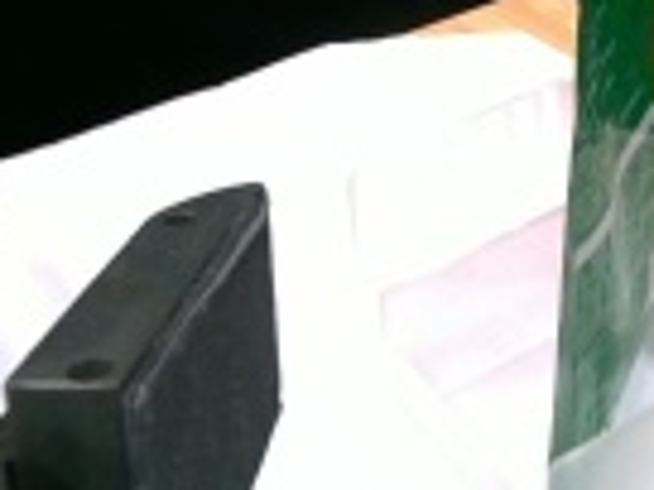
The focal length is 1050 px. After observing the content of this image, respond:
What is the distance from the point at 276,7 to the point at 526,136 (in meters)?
1.147

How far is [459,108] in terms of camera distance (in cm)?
59.6

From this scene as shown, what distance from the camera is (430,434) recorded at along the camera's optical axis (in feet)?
1.256

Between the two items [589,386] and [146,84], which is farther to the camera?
[146,84]

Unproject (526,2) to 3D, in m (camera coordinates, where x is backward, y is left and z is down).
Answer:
(-0.726, -0.143, -0.173)

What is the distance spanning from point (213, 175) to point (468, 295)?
0.220 m

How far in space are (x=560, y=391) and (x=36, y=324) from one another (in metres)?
0.286

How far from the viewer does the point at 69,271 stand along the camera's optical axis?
1.728ft

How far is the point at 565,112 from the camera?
423 mm

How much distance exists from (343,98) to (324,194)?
9.8 centimetres

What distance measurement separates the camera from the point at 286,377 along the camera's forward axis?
0.446m

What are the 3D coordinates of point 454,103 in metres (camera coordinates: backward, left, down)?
(-0.605, -0.076, -0.083)

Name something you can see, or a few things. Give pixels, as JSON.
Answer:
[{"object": "packet", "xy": [617, 117]}]

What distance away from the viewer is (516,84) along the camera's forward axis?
61.1 cm

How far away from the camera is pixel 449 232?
16.56 inches

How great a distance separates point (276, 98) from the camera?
63.4 centimetres
